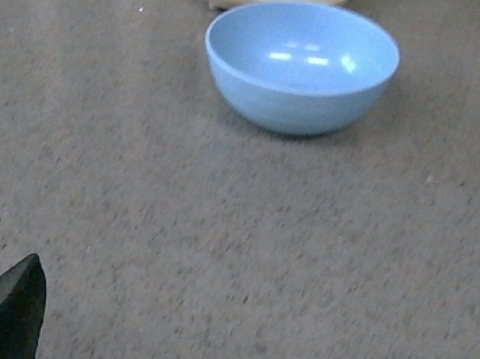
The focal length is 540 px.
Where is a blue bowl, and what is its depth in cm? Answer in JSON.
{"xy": [301, 68], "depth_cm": 43.4}
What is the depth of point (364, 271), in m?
0.29
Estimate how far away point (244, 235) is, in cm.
30.9
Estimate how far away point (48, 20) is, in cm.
51.5
